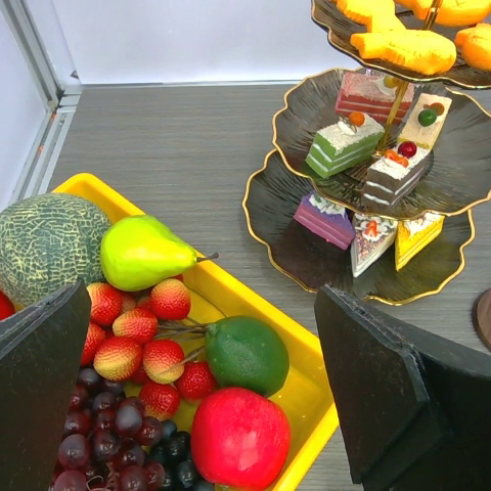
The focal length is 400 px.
Operator: How far must the fingertips go to be at the orange pastry @ (422, 51)?
Robot: I estimate 20.7 centimeters.
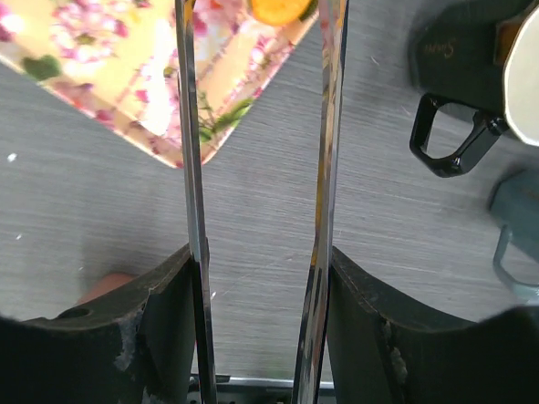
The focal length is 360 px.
Operator: How far must the fingertips go to be at the floral tray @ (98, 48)?
Robot: I estimate 17.4 centimeters.
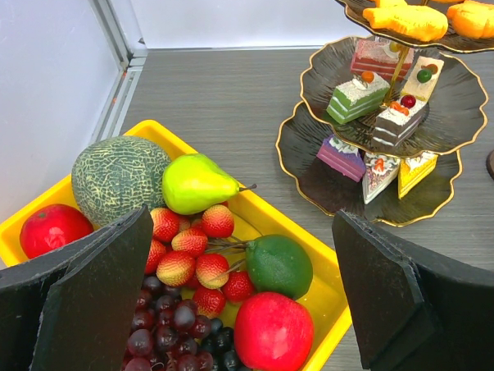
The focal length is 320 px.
Operator: How far must the fingertips go to be at the orange pastry @ (420, 22)?
Robot: I estimate 20.8 centimeters.
